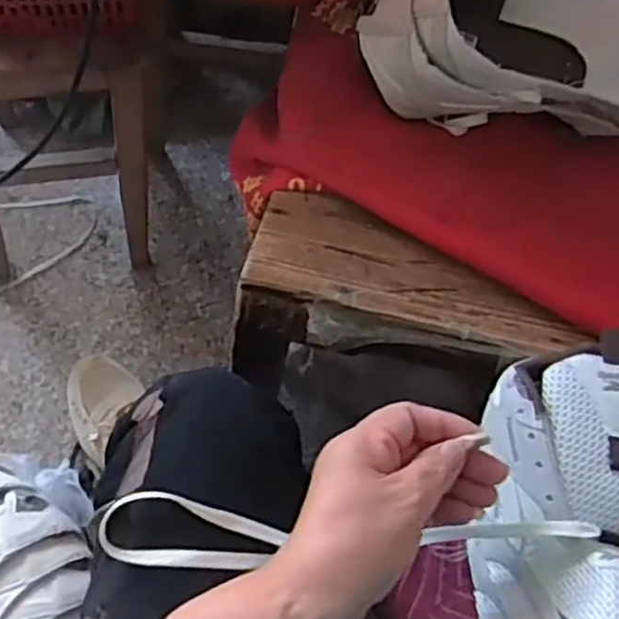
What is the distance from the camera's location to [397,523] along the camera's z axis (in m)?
0.36

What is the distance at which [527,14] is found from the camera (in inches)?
23.09

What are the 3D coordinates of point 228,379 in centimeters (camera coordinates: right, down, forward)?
(-5.8, 4.8, 51.5)

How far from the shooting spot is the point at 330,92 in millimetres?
605

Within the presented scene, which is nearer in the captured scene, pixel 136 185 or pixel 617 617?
pixel 617 617

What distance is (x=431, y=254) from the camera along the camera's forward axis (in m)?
0.53

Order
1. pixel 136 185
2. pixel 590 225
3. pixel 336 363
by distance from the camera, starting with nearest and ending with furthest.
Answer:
pixel 590 225 → pixel 336 363 → pixel 136 185

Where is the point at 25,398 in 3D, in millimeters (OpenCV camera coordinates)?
(-361, 111, 916)

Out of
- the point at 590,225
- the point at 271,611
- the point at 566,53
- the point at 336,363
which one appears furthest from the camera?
the point at 336,363

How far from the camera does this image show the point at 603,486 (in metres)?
0.43

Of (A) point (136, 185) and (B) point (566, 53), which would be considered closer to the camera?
(B) point (566, 53)

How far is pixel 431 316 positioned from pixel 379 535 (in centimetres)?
19.1

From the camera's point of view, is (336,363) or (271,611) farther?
(336,363)

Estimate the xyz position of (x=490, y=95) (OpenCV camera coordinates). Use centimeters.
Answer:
(12.8, -15.3, 51.7)

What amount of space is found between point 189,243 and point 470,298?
58.0 cm

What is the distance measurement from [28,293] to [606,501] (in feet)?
2.64

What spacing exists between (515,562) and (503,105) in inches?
12.08

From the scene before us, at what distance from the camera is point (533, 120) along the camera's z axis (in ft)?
1.99

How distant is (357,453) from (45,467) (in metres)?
0.57

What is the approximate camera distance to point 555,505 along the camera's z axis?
43.5 centimetres

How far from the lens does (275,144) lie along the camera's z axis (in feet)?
1.88

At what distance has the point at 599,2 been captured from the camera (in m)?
0.56

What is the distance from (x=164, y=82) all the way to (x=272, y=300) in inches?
22.12
